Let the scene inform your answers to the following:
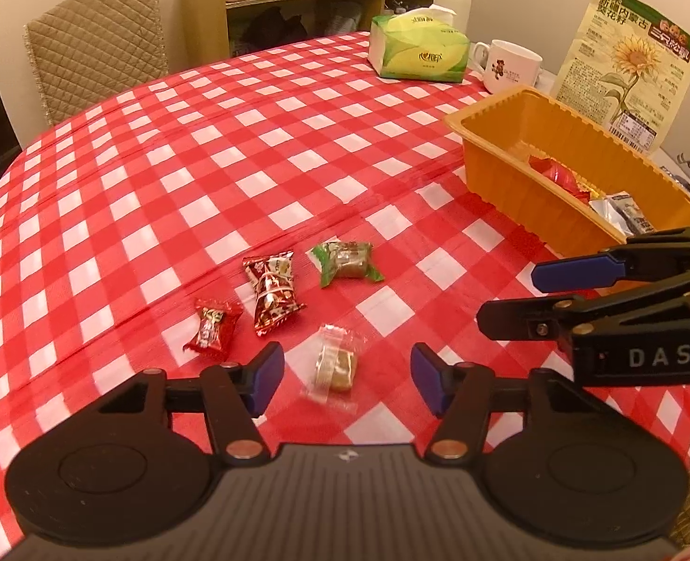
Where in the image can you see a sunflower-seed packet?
(628,65)

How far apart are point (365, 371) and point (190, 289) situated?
12.5 cm

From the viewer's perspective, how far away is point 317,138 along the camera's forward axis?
13.24 inches

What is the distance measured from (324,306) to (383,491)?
171mm

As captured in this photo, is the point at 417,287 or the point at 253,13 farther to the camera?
the point at 253,13

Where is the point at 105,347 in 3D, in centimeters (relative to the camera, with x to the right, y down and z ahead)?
(-15.5, 4.5, 18.7)

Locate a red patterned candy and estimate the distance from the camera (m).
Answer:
(272,290), 0.206 m

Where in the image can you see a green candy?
(347, 262)

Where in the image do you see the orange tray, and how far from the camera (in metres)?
(507, 172), 0.241 metres

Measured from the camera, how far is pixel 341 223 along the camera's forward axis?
0.856 feet

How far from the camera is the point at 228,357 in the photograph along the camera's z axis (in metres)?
0.20

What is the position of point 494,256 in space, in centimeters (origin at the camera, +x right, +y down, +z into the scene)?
(11.5, -1.8, 25.3)

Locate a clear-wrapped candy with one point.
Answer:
(334, 366)

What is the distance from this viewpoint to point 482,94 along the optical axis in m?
0.45

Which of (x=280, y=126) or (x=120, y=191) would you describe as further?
(x=280, y=126)

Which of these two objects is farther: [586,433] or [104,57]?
[104,57]

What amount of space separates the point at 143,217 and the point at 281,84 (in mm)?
280

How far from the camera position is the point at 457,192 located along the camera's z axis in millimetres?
293

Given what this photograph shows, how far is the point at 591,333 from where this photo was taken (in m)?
0.09

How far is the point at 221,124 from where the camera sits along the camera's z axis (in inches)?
13.63

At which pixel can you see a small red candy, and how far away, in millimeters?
(211, 327), 186 millimeters

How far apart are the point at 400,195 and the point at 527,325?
17.8 centimetres

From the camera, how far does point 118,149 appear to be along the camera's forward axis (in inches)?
12.57
